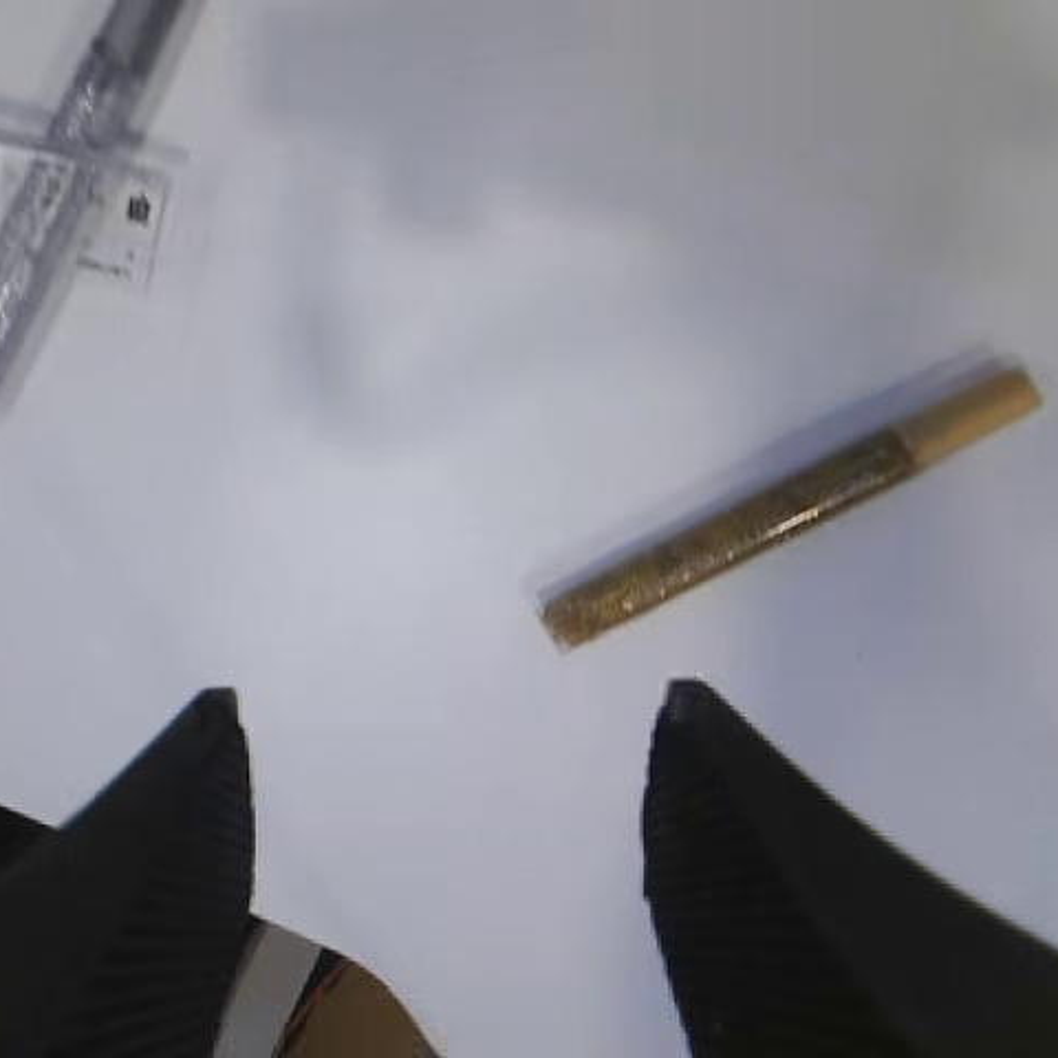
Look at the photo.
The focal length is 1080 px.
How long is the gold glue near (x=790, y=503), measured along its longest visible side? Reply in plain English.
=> Estimated 13 centimeters.
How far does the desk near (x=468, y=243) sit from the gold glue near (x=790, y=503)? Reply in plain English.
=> Looks like 10 centimeters.
